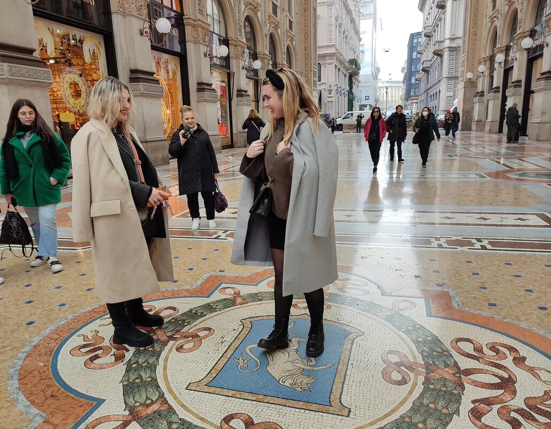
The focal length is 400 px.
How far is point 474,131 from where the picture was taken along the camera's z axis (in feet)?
91.5

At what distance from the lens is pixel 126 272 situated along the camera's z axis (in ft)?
7.78

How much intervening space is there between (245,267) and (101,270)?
1700 mm

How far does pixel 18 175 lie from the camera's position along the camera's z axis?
3.93 m

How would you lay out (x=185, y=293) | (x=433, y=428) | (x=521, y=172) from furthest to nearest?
(x=521, y=172)
(x=185, y=293)
(x=433, y=428)

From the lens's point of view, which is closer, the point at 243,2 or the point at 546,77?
the point at 546,77

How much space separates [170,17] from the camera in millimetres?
12992

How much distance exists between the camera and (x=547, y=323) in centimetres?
266

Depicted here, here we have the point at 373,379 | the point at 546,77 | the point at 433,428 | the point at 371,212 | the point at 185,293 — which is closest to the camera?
the point at 433,428

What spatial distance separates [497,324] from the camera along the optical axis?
2.66 meters

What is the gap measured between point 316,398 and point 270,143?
1358mm

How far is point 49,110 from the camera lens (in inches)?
314

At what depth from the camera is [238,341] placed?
2.58 metres

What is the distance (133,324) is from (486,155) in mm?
12804

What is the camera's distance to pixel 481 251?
4125 millimetres

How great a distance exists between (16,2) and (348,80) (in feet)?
202

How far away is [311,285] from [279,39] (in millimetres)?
24036

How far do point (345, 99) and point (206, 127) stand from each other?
47.2 meters

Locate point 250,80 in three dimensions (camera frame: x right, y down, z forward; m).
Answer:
(-1.26, -6.71, 20.27)

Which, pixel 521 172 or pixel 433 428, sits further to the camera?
pixel 521 172

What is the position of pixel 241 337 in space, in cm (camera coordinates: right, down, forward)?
(-22, 80, 263)

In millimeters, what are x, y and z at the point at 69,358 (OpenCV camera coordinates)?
(-1247, 873, 2453)

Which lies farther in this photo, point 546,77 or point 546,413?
point 546,77
